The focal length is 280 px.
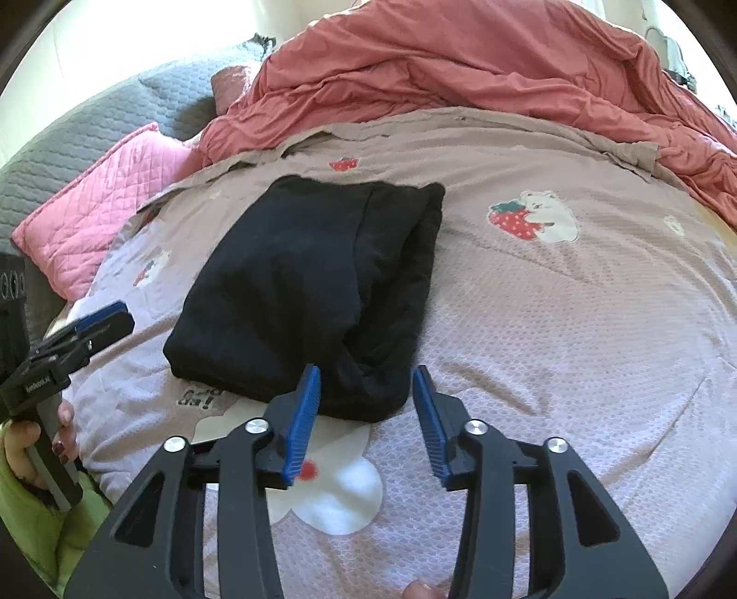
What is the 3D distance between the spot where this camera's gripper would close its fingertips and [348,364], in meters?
0.026

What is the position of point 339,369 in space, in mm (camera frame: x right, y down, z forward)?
(-14, 35, 150)

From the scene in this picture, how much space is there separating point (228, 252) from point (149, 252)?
0.410 metres

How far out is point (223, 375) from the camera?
171 mm

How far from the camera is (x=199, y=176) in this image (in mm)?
573

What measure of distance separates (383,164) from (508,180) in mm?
183

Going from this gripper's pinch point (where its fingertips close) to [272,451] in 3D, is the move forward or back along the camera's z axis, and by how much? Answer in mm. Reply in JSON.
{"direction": "back", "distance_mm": 60}

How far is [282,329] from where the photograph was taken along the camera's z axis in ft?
0.553

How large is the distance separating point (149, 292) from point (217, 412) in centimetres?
30.3

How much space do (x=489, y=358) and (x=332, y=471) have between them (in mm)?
113

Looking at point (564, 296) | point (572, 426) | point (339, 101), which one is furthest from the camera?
point (339, 101)

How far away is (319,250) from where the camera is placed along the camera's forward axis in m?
0.190

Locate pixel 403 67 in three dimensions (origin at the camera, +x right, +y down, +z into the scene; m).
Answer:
(0.079, -0.503, 0.441)

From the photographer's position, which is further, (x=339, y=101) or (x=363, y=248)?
(x=339, y=101)

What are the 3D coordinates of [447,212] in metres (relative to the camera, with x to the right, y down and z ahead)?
(0.087, -0.097, 0.279)

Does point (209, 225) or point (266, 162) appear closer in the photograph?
point (209, 225)

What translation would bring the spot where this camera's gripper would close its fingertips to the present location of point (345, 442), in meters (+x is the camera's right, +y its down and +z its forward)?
(-0.012, 0.040, 0.015)

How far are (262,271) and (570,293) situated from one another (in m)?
0.229

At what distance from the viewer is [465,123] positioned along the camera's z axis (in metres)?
0.403

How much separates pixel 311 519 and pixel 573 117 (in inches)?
24.42

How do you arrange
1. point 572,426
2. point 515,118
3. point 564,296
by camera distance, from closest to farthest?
point 572,426 < point 564,296 < point 515,118

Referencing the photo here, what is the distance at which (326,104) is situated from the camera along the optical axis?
52.5 centimetres

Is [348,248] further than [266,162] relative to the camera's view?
No

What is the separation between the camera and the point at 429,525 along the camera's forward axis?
0.105m

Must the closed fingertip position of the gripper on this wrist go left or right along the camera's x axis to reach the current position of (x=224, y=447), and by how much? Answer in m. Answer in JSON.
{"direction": "left", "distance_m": 0.040}

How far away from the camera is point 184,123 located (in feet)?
2.859

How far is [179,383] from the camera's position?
209 millimetres
